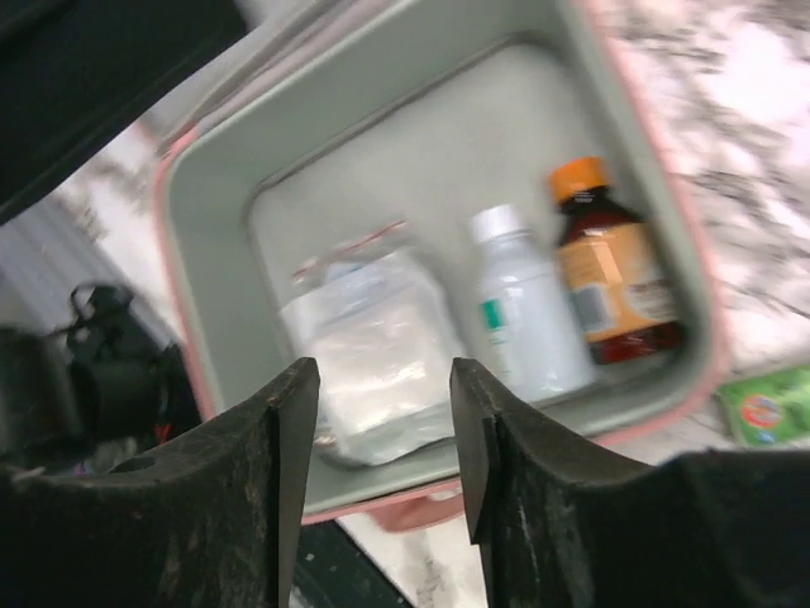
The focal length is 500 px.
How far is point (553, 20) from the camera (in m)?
0.253
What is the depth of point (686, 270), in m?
0.194
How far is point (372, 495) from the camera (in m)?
0.239
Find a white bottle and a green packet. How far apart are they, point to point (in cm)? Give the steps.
White bottle: at (535, 335), depth ~ 24.0 cm
Green packet: at (766, 408), depth ~ 22.8 cm
Gap in the image plane ~ 11.0 cm
Depth gap = 24.0 - 22.8 = 1.2 cm
Distance = sqrt(gap in the image plane**2 + depth gap**2) = sqrt(11.0**2 + 1.2**2) = 11.1 cm
